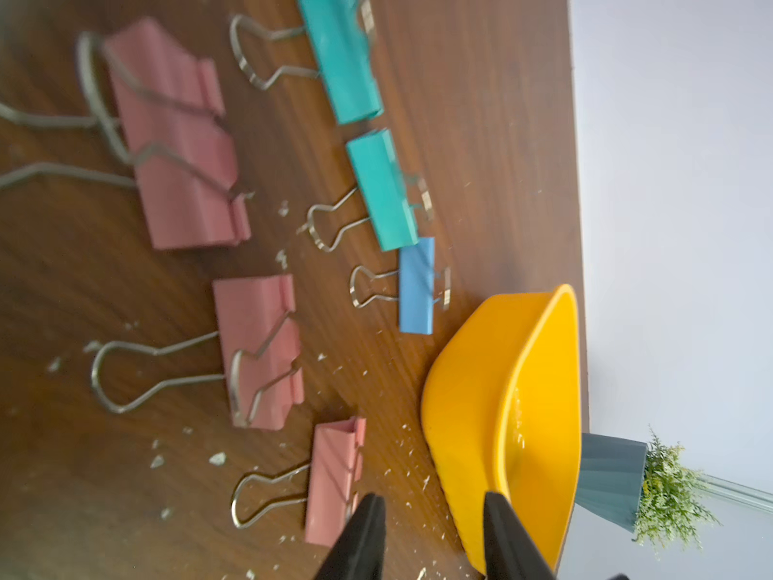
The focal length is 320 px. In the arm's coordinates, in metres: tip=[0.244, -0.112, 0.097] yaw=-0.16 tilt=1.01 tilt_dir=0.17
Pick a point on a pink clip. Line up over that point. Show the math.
Pink clip: pixel (331, 500)
Spot straight below the gripper: (270, 420)
Offset right in the picture ≈ 0.017 m
Offset up in the picture ≈ -0.041 m
Picture right, in the arm's axes = (cos(yaw), sin(yaw)) = (cos(-0.16), sin(-0.16)) = (0.987, -0.159)
Picture up, in the arm's axes = (-sin(yaw), cos(yaw)) = (0.159, 0.987)
Move = offset right × picture right + offset up × picture up = 0.017 × (0.987, -0.159) + (-0.041) × (0.159, 0.987) = (0.010, -0.043) m
Goal = tip + move = (0.244, -0.112) + (0.010, -0.043) = (0.254, -0.155) m
Distance to move = √(0.010² + (-0.043)²) = 0.044 m
Lined up before moving (within 0.02 m)? 0.044 ≥ 0.02, so no
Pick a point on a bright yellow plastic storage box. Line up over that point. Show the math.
Bright yellow plastic storage box: pixel (502, 393)
Spot straight below the gripper: (270, 420)
Offset right in the picture ≈ 0.087 m
Offset up in the picture ≈ -0.003 m
Picture right, in the arm's axes = (cos(yaw), sin(yaw)) = (cos(-0.16), sin(-0.16)) = (0.987, -0.159)
Picture up, in the arm's axes = (-sin(yaw), cos(yaw)) = (0.159, 0.987)
Move = offset right × picture right + offset up × picture up = 0.087 × (0.987, -0.159) + (-0.003) × (0.159, 0.987) = (0.085, -0.017) m
Goal = tip + move = (0.244, -0.112) + (0.085, -0.017) = (0.329, -0.129) m
Distance to move = √(0.085² + (-0.017)²) = 0.087 m
Lined up before moving (within 0.02 m)? 0.087 ≥ 0.02, so no
